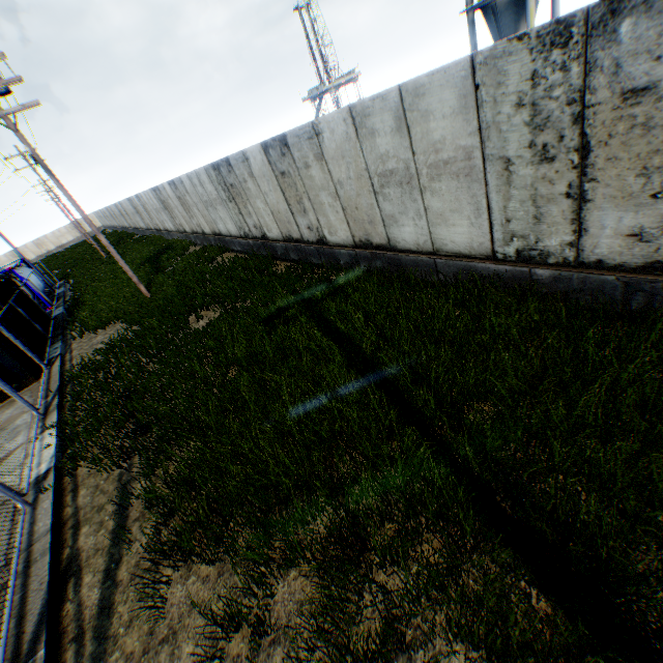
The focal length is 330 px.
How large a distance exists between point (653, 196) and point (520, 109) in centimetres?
184

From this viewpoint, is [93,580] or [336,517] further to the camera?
[93,580]

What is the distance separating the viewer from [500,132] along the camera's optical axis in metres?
4.48

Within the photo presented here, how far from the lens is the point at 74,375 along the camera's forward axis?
10.4 meters

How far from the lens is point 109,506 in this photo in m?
5.72

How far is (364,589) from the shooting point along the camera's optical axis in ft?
11.2

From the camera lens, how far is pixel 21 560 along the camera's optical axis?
5.23 metres

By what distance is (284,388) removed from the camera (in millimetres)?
5305

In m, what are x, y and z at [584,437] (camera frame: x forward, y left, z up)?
(3.74, -2.86, -1.20)

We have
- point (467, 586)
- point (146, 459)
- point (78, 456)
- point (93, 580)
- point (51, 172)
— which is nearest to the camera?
point (467, 586)

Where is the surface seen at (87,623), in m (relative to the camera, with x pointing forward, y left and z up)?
(4.23, 3.11, -3.72)

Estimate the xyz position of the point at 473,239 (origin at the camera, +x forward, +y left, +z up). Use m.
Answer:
(5.82, -2.50, 1.61)

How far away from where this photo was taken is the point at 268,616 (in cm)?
355

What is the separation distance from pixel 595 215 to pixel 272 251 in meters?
10.1

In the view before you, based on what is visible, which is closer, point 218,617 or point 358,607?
point 358,607

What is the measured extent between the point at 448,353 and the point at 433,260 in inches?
97.2

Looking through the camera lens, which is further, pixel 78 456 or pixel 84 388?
pixel 84 388

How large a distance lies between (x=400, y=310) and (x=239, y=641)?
5.60 meters

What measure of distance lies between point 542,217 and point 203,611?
6478mm

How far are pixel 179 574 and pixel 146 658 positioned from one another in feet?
2.58

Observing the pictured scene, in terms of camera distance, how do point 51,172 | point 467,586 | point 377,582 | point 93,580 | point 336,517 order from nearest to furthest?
point 467,586 < point 377,582 < point 336,517 < point 93,580 < point 51,172

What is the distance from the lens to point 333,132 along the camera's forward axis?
22.0 ft

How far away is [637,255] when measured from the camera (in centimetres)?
420
